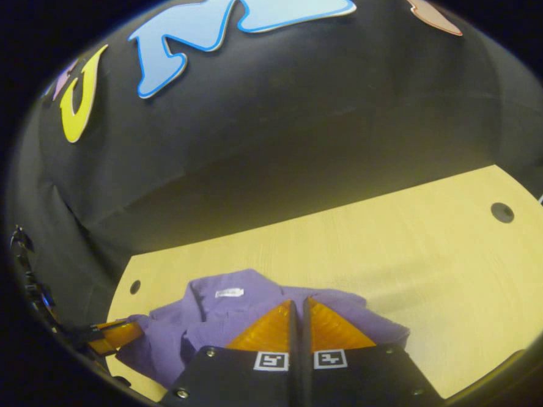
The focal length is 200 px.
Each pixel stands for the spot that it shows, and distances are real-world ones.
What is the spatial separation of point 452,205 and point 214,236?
19.17 inches

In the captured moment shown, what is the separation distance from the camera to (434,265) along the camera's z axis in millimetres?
175

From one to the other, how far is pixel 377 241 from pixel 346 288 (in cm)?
9.4

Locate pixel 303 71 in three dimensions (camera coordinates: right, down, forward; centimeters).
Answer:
(3.3, -19.5, 19.7)

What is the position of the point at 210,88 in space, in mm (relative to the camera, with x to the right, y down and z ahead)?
(-92, -180, 219)

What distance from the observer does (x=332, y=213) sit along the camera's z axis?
344 millimetres

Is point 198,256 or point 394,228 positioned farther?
point 198,256

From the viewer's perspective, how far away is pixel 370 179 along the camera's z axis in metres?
0.306

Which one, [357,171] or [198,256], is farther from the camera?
[198,256]

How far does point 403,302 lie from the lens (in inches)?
6.33

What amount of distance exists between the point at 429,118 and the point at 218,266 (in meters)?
0.484

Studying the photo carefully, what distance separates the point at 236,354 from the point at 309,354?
3.3 centimetres

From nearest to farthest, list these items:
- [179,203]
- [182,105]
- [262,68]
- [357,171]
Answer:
1. [262,68]
2. [182,105]
3. [357,171]
4. [179,203]

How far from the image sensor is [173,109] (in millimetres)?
241

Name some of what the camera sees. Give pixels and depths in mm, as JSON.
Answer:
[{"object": "tabletop", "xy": [396, 246], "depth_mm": 229}, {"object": "garment", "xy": [212, 313], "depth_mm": 246}]

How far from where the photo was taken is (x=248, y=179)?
12.68 inches

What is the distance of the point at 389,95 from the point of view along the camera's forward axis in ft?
0.665

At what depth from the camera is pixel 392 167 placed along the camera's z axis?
0.284 metres
